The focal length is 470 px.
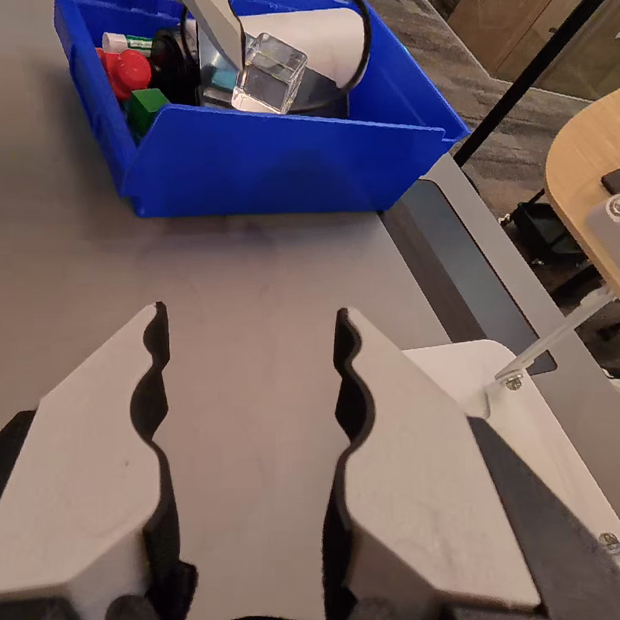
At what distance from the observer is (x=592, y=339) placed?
1.970 metres

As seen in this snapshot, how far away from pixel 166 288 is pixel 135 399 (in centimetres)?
25.1

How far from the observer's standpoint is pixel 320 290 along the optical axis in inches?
15.71

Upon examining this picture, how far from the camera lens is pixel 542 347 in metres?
0.360

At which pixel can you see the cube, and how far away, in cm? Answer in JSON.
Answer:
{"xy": [268, 79], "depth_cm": 34.1}

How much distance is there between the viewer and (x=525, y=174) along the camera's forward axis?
8.559 ft

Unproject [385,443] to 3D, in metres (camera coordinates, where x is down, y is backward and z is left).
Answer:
(0.025, -0.085, -0.013)

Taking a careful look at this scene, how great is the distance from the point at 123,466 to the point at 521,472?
0.067m

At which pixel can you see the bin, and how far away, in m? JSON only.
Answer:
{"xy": [268, 161], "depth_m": 0.360}

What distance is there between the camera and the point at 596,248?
0.279 m

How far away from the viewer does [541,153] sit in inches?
113.25

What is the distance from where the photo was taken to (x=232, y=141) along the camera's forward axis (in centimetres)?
32.4

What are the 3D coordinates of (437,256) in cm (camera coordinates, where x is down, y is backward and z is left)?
(-4.9, -50.6, -12.3)

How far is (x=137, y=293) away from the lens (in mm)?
315
